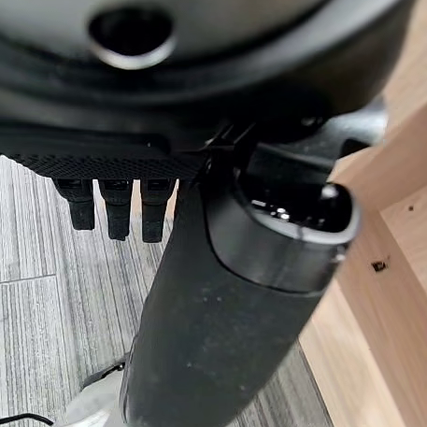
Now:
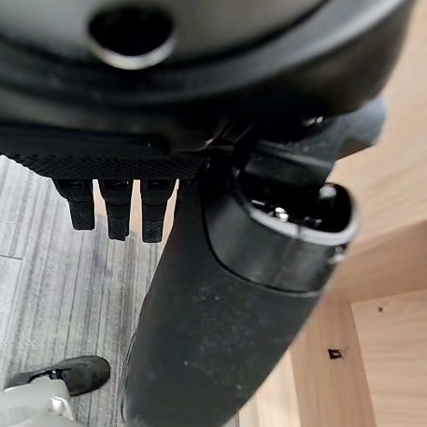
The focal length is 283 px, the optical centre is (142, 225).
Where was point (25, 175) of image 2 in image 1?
[32, 198]
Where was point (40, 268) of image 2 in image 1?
[74, 277]
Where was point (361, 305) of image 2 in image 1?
[390, 210]
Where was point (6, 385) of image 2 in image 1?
[80, 388]
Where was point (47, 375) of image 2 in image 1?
[116, 370]
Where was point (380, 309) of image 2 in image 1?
[411, 208]
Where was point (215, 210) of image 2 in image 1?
on the gripper
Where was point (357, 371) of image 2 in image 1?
[406, 275]
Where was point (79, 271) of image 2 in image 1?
[111, 268]
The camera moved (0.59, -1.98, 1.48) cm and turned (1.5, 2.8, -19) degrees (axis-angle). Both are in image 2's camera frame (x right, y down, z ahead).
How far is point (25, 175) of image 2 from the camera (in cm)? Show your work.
Same point in image 1: (32, 198)
Lens distortion: small
Without the rotation = (32, 198) rotated by (-1.5, -2.8, 19) degrees = (30, 168)
Disparity in y = 168 − 175 = -7 px, too small to triangulate
Estimated depth ≈ 66.8 cm
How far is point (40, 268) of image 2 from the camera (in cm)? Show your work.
Same point in image 1: (74, 277)
Lens distortion: small
Without the rotation = (74, 277) rotated by (-1.5, -2.8, 19) degrees = (44, 258)
Disparity in y = 258 − 268 = -10 px
Pixels from centre = 258 − 225 = 33 px
Depth = (focal length × move down − pixels from centre × move ahead) ÷ disparity = (283 × (-1.98) − 33 × 1.48) ÷ (-10) = (-560.34 − 48.84) ÷ (-10) = -609.18 ÷ (-10) = 60.9 cm
